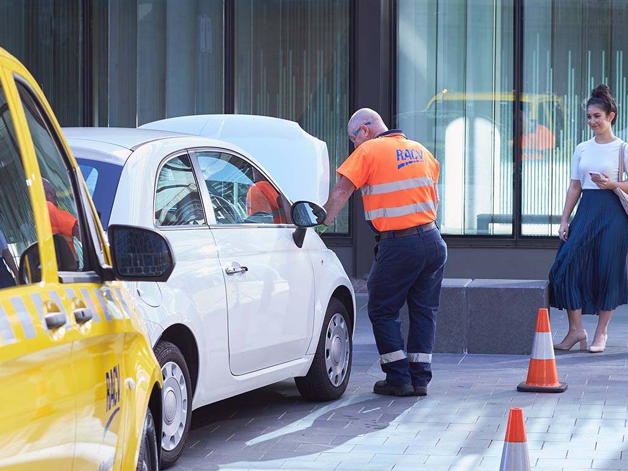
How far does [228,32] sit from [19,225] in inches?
537

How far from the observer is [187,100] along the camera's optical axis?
55.1 feet

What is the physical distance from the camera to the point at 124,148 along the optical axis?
20.6ft

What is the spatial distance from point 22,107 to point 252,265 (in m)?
3.78

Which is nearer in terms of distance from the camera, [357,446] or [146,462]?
[146,462]

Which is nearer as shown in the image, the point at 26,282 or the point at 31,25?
the point at 26,282

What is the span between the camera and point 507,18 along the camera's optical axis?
15.6m

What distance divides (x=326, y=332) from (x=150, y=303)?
2.25m

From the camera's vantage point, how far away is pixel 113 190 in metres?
6.06

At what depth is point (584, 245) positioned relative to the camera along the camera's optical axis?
1015 cm

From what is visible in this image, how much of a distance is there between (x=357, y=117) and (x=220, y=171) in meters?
1.56

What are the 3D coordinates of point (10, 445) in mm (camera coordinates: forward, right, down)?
(2676, -650, 450)

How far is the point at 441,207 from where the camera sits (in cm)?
1587

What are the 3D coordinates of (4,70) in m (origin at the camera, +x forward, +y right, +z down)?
(3.13, -0.77, -0.41)

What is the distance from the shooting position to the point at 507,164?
1565cm

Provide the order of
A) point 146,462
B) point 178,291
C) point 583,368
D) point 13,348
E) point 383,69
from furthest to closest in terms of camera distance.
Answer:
point 383,69 → point 583,368 → point 178,291 → point 146,462 → point 13,348

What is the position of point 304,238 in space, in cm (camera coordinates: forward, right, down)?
(773, -6, 2)

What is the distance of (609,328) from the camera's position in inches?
458

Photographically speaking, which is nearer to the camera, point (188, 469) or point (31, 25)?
point (188, 469)

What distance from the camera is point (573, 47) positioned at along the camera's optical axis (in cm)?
1543

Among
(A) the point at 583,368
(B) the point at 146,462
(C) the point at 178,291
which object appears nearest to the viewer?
(B) the point at 146,462

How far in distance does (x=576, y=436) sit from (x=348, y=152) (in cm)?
955

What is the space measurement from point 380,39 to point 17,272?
12899 mm
